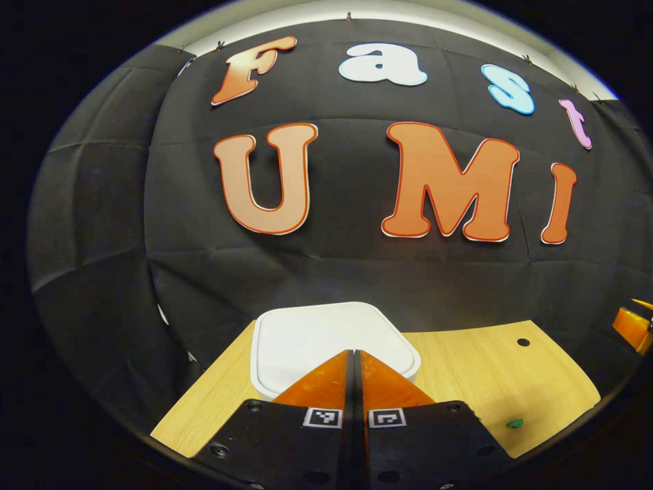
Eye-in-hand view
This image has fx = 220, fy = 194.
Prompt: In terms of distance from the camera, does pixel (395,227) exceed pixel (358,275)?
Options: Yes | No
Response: No

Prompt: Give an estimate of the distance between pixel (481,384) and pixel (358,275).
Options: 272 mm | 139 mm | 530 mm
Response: 530 mm

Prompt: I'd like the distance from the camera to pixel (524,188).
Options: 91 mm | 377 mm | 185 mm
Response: 377 mm

